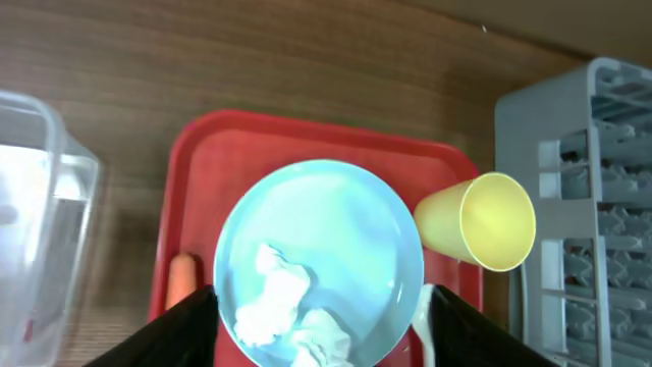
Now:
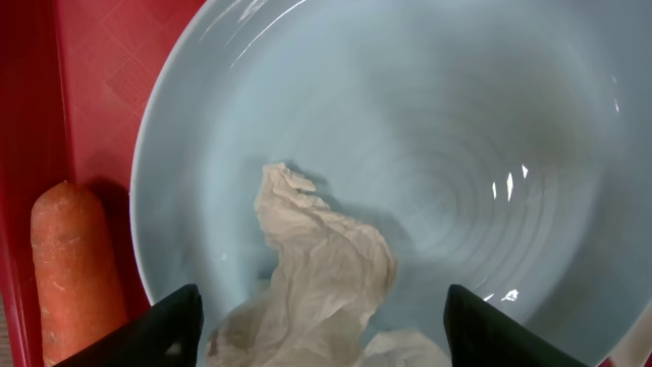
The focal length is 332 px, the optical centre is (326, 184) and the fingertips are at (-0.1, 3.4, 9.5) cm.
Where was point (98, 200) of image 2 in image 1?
[192, 261]
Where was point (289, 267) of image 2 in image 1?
[267, 280]
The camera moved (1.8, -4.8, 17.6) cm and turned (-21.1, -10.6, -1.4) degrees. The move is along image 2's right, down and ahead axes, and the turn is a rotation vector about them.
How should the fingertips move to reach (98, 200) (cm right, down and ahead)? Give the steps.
Same point in image 1: (192, 261)
Lens distortion: small
Without the rotation = (192, 261) rotated by (21.1, 10.6, 1.4) degrees = (261, 134)
Disparity in x = 261 - 98 = 163 px
Pixels from centre = 261 - 326 = -65 px
Depth = (focal length * move right - pixels from centre * move ahead) / disparity = (332 * 1.8 - (-65) * 17.6) / 163 = (597.6 - (-1144)) / 163 = 1741.6 / 163 = 10.7 cm
Right of the camera = (x - centre x) * depth / focal length = (98 - 326) * 10.7 / 332 = -7.3 cm
Down from the camera = (y - centre y) * depth / focal length = (200 - 184) * 10.7 / 332 = 0.5 cm
Offset = (right, down, depth) - fingertips = (-7.3, 0.5, 10.7) - (-0.1, 3.4, 9.5) = (-7.2, -2.9, 1.2) cm
Between the fingers? no
